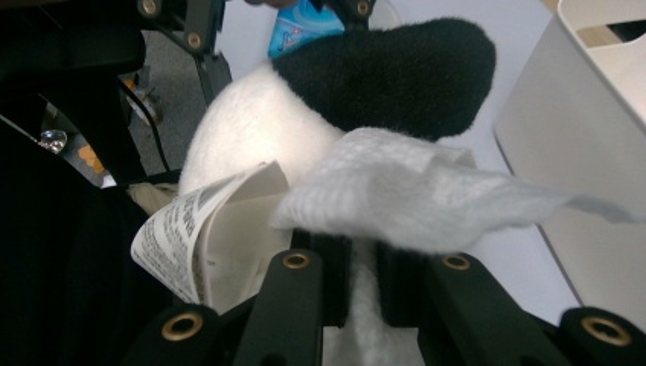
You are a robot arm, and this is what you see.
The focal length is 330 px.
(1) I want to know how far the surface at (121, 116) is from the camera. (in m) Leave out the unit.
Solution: 0.530
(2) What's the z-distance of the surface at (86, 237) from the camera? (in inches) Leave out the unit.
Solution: 13.8
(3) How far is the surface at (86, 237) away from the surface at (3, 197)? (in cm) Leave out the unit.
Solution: 7.9
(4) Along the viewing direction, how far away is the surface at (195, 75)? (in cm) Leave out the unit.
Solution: 143.8
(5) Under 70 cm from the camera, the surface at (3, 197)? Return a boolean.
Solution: true
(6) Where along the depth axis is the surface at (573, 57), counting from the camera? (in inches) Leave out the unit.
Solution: 9.4
